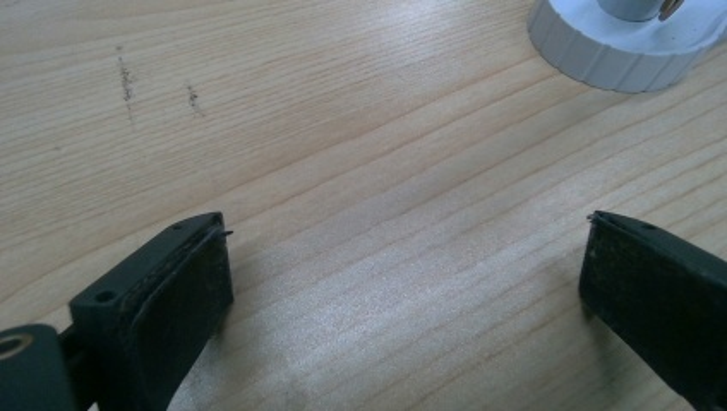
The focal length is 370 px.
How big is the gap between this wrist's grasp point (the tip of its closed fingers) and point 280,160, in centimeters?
4.1

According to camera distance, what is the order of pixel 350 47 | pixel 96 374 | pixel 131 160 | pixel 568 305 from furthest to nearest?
pixel 350 47, pixel 131 160, pixel 568 305, pixel 96 374

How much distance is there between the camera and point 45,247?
0.336ft

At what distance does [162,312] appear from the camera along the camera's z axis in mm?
62

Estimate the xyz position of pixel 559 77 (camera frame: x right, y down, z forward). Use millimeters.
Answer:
(68, -45, 129)

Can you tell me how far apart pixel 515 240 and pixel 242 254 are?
2.93 inches

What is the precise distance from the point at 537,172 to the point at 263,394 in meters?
0.096

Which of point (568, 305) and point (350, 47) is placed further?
point (350, 47)

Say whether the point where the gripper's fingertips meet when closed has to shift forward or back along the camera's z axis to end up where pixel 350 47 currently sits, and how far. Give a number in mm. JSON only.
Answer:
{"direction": "forward", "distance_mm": 23}

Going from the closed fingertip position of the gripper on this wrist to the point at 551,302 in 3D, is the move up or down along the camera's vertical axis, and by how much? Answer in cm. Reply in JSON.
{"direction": "down", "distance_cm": 1.7}

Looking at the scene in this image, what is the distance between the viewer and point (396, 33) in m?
0.139

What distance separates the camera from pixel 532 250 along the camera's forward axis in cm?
10.0

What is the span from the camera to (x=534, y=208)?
0.349 feet

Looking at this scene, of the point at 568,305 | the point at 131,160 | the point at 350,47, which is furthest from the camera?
the point at 350,47

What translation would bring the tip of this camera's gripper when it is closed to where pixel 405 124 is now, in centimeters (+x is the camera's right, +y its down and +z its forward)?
(0.4, -3.4, 0.7)

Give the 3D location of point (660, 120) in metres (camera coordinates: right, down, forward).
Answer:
(0.097, -0.028, 0.120)

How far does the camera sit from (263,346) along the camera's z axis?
9.0 cm

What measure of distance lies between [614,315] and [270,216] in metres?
0.087

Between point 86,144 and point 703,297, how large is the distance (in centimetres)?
15.9

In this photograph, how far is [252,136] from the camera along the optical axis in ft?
0.390

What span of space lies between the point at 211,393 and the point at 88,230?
59 millimetres

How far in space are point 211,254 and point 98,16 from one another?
0.131 metres

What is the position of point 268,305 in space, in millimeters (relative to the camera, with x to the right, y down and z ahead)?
(-24, 25, 95)

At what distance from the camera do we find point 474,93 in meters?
0.126

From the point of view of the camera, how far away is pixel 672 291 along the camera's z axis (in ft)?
0.213

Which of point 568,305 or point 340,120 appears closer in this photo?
point 568,305
